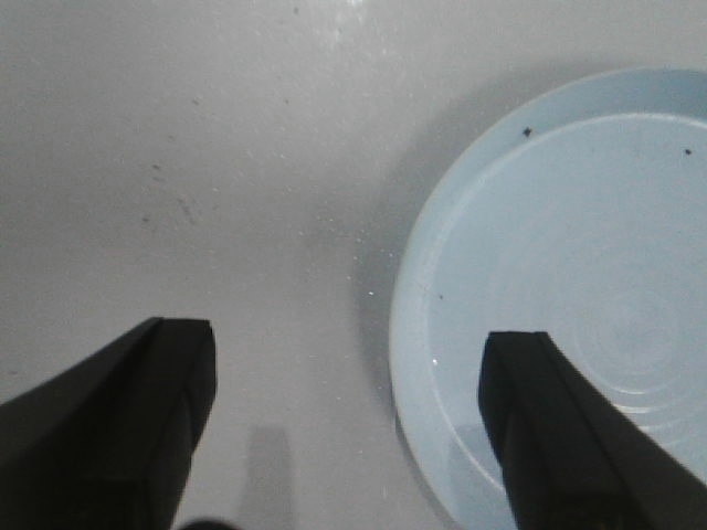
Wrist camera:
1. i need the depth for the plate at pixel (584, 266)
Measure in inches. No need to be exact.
8 inches.
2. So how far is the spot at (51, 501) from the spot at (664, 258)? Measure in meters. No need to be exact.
0.21 meters.
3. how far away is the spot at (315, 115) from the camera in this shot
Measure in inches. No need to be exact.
8 inches.
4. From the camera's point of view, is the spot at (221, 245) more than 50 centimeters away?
No.
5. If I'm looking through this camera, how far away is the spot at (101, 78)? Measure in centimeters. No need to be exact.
21 centimeters.
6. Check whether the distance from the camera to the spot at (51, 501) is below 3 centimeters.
No.
